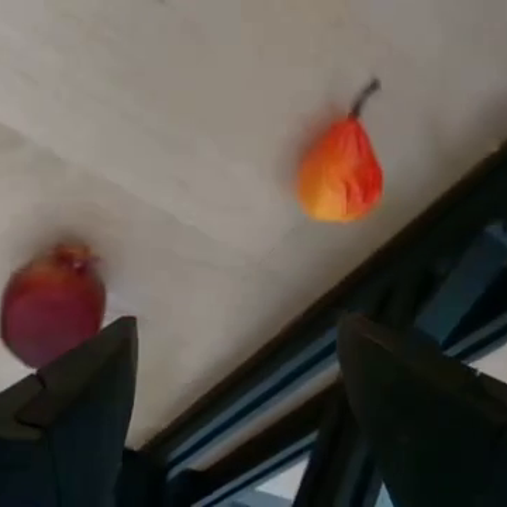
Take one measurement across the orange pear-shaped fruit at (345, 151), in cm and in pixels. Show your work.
Real span ≈ 2.4 cm
Edge pixels: (303, 153), (373, 150)
Span in the image = √((373 − 303)² + (153 − 150)²) = 70 px
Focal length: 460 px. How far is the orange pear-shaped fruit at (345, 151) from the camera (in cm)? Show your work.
Distance from the camera = focal length × real span ÷ span in the image = 460 × 2.4 ÷ 70 = 15.8 cm
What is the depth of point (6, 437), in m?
0.050
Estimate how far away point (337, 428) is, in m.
0.172
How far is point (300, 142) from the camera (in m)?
0.164
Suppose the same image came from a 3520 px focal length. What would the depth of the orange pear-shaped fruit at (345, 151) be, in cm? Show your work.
Distance from the camera = focal length × real span ÷ span in the image = 3520 × 2.4 ÷ 70 = 120.7 cm
